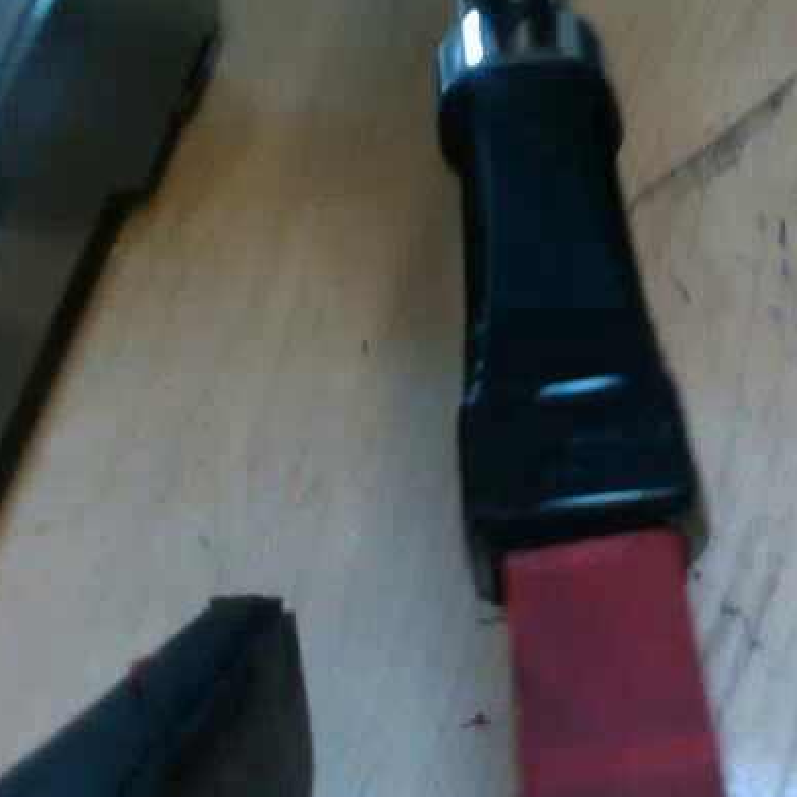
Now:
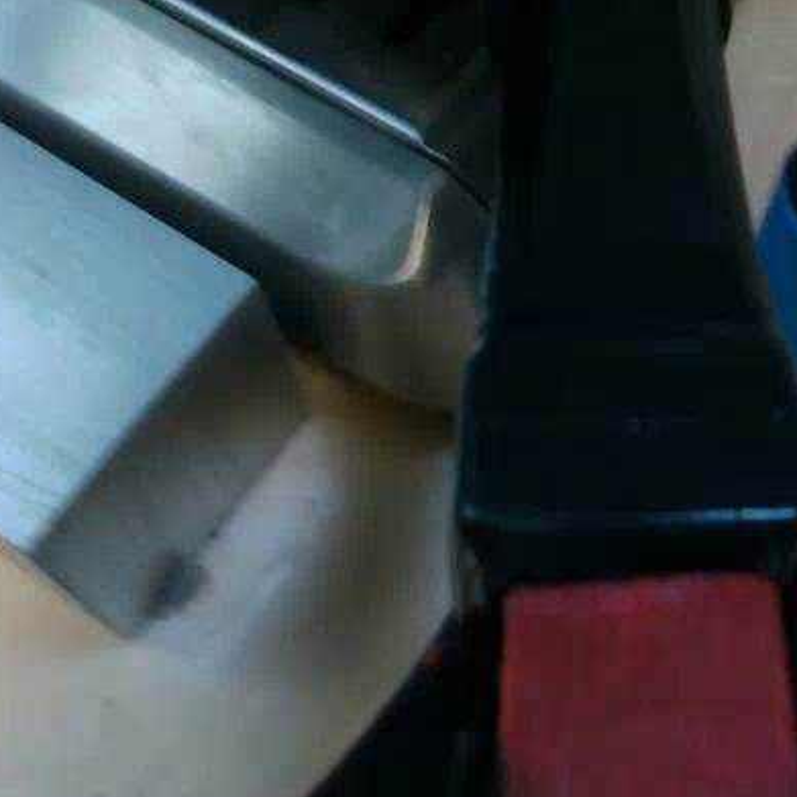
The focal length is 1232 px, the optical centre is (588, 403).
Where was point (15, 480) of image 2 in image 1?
out of view
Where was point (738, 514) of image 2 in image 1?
moved
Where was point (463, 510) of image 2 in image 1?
on the gripper
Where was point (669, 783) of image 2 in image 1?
moved
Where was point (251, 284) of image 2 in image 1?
out of view
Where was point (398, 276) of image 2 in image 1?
out of view
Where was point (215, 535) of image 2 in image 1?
out of view
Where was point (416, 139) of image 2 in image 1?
out of view
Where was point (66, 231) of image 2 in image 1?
out of view
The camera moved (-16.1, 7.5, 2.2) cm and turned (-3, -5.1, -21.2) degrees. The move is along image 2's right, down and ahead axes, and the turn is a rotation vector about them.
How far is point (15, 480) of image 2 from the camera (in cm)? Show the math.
Same point in image 1: out of view, so can't triangulate
Depth by eye: about 17.1 cm
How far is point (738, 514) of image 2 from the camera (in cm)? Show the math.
Same point in image 1: it moved, so can't triangulate
Depth by eye: about 9.0 cm
